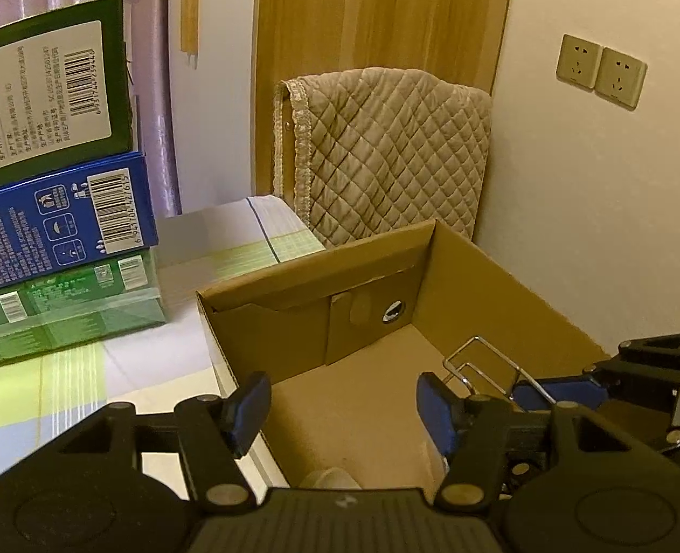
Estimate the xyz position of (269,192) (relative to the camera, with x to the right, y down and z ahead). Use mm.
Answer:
(-109, -130, 607)

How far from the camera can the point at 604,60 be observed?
49.4 centimetres

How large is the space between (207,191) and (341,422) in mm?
730

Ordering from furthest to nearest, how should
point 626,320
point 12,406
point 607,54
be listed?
1. point 626,320
2. point 607,54
3. point 12,406

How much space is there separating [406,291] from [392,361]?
0.224 ft

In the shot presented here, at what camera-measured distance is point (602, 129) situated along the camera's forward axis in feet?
1.804

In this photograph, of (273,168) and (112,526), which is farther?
(273,168)

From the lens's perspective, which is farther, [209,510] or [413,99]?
[413,99]

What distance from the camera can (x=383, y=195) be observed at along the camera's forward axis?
64.0 cm

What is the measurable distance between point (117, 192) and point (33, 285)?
123 millimetres

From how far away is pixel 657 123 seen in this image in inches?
17.97

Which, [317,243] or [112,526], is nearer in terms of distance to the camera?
[112,526]

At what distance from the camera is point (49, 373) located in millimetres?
317

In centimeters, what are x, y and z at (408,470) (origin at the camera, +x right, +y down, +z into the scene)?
(5.4, 15.4, 29.2)

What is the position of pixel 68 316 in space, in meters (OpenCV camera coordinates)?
(-0.258, 0.036, 0.318)

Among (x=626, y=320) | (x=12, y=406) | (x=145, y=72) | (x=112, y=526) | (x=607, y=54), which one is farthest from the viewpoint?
(x=145, y=72)

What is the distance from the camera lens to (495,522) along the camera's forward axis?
5.3 centimetres

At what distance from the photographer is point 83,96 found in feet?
0.747

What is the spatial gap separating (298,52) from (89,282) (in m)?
0.397

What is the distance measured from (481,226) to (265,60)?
0.601 meters

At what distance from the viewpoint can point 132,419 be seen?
0.083 meters

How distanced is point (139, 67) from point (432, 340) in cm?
119.9

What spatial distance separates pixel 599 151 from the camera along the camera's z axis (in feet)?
1.867
